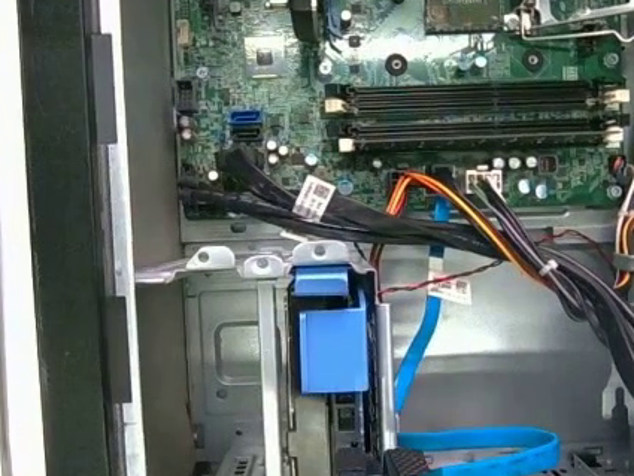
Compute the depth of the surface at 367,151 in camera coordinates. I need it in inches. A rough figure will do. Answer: About 13 inches
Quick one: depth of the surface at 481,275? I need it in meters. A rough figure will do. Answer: About 0.34 meters
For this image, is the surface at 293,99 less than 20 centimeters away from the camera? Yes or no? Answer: No
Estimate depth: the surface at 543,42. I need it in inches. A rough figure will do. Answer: About 13 inches
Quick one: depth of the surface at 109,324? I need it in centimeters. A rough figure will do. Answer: About 18 centimeters
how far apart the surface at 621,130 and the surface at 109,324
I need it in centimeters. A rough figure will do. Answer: About 27 centimeters
